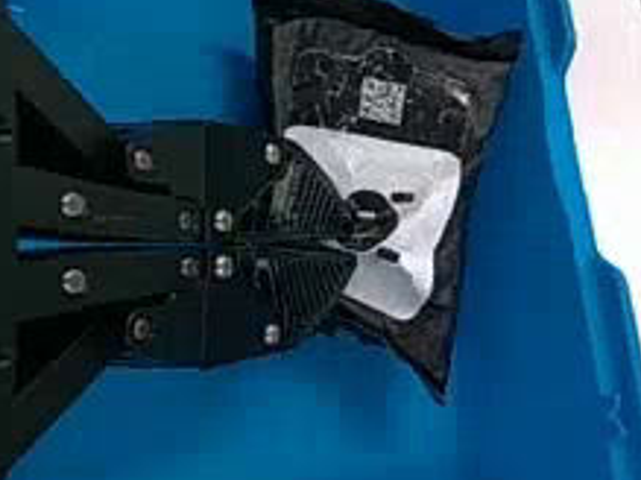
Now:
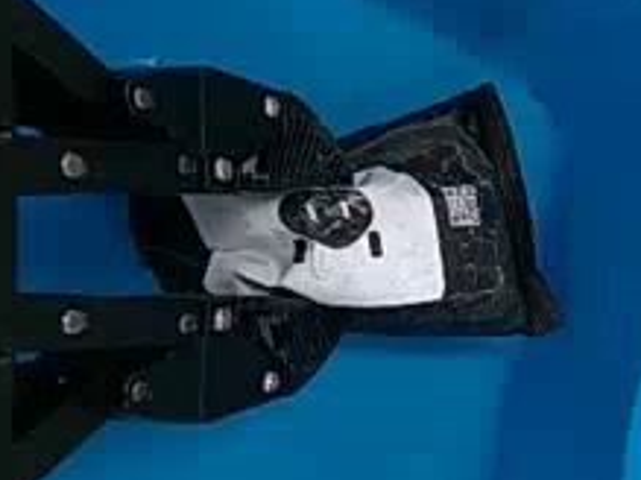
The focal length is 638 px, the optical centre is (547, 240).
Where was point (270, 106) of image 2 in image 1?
moved
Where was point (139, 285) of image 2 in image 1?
hidden
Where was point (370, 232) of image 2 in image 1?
moved
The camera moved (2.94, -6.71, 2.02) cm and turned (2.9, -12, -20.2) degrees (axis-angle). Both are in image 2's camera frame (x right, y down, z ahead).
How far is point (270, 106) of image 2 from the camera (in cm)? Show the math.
Match in image 1: it moved, so can't triangulate
Depth by eye ~ 15.0 cm
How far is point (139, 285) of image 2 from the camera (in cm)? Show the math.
Match in image 1: hidden, so can't triangulate
Depth by eye ~ 17.6 cm
